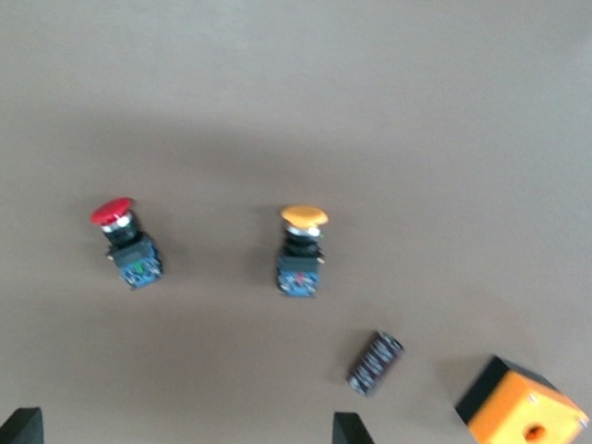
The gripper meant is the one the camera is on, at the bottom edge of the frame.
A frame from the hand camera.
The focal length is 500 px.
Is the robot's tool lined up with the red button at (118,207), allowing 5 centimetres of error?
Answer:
No.
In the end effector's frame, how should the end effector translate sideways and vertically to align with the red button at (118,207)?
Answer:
The gripper should go 81 millimetres left and 60 millimetres up.
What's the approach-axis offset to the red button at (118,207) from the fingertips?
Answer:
Around 279 millimetres to go.
